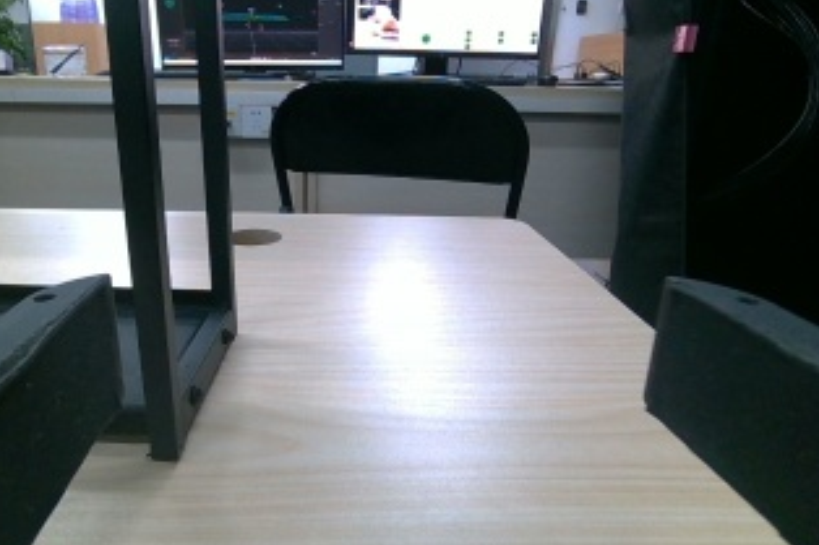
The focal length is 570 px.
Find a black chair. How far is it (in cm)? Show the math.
Pixel: (400, 142)
Edge pixels: (269, 142), (527, 148)
Apparent size = sqrt((527 - 269)^2 + (148 - 142)^2) = 258 px
True size: about 43.7 cm
Depth = focal length * true size / apparent size = 570 * 43.7 / 258 = 96.5 cm
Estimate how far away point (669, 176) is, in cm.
121.7
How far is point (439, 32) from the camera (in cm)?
171.7
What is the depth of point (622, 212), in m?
1.303
